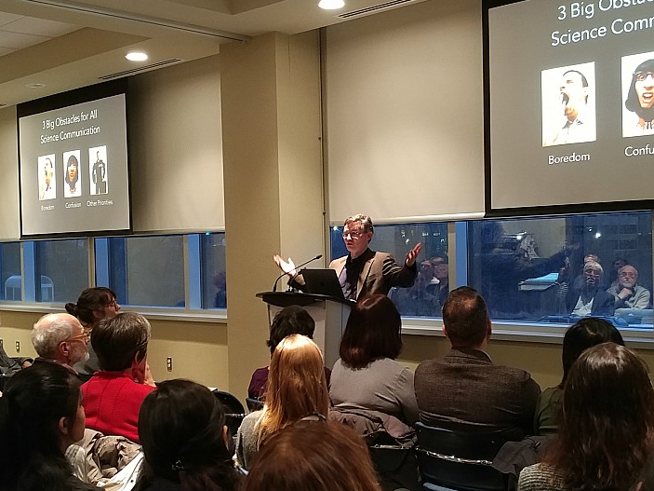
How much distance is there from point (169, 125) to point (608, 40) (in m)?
4.27

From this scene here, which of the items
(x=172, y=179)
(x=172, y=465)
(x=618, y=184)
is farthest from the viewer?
(x=172, y=179)

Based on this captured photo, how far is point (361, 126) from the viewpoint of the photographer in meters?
5.81

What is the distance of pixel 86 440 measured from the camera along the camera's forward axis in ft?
8.70

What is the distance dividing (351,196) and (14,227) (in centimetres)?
514

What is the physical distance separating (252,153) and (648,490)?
5032 mm

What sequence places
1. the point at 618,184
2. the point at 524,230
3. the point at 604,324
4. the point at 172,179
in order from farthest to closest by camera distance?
the point at 172,179
the point at 524,230
the point at 618,184
the point at 604,324

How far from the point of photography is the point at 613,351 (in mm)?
1865

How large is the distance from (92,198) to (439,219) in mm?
4015

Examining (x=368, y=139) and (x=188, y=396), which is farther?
(x=368, y=139)

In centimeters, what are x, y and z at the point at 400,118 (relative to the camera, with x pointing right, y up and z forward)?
(53, 92, 556)

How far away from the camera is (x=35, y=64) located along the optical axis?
7.28 metres

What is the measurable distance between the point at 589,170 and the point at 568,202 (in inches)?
8.9

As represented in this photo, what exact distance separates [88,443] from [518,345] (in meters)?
3.09

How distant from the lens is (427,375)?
3116 millimetres

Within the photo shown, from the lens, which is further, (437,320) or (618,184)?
(437,320)

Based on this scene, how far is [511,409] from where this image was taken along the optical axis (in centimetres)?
288

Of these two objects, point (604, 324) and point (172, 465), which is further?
point (604, 324)

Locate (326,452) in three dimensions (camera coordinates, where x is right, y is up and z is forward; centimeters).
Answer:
(0, -31, 115)

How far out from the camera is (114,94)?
297 inches

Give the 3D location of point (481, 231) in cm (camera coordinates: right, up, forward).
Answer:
(109, 10, 538)

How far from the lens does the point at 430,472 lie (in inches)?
114

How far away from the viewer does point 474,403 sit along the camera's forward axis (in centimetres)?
294
